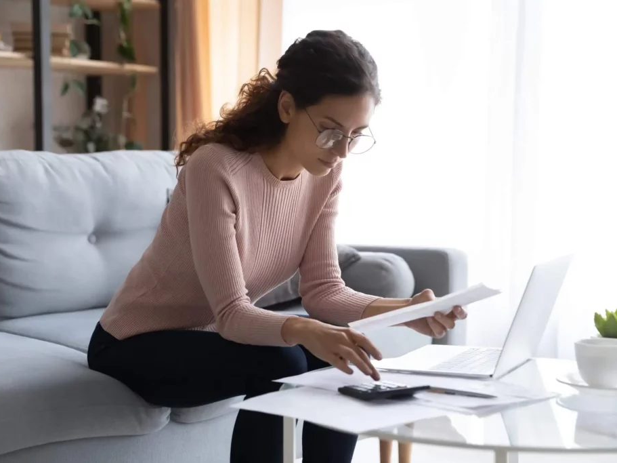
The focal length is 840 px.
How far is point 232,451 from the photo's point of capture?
1305 mm

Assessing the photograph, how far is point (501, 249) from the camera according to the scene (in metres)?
2.82

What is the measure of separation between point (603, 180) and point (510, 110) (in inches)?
14.9

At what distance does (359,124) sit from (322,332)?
1.28 ft

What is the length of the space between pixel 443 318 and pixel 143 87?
2553 mm

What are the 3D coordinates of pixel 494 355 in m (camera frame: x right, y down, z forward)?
(0.29, 0.20, 1.34)

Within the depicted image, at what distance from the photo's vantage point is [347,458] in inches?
53.8

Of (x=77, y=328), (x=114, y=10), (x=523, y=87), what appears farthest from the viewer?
(x=114, y=10)

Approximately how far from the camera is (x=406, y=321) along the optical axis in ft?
3.93

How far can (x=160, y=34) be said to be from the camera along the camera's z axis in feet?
11.2

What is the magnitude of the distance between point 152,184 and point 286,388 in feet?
4.00

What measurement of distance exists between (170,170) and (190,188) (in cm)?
99

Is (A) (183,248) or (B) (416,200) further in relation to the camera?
(B) (416,200)

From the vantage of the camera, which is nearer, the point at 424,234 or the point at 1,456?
the point at 1,456

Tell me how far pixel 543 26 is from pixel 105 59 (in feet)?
5.93

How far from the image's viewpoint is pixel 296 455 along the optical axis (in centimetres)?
200

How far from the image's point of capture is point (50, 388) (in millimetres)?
1390

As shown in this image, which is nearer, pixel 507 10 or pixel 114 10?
pixel 507 10

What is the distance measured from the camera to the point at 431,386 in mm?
1102

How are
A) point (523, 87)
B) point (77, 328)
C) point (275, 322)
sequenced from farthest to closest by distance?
point (523, 87)
point (77, 328)
point (275, 322)

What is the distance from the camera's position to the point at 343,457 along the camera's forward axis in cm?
136

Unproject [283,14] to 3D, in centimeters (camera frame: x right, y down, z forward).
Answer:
(-9, -82, 316)

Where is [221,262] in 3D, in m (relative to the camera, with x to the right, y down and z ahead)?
(-0.14, 0.05, 1.33)
